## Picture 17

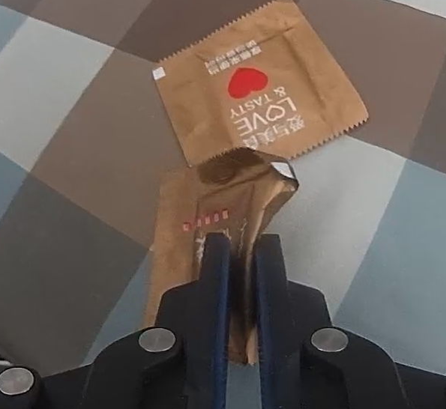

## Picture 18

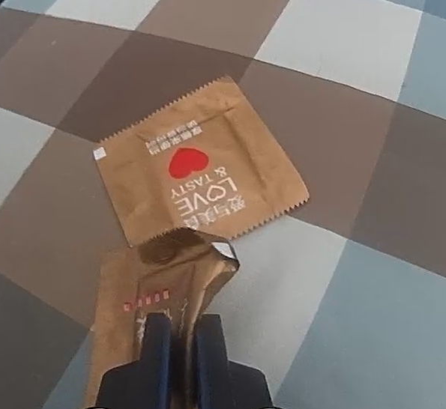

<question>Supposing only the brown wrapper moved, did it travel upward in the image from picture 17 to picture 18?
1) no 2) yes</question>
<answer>1</answer>
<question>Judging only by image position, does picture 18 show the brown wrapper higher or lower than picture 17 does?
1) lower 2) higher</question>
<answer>1</answer>
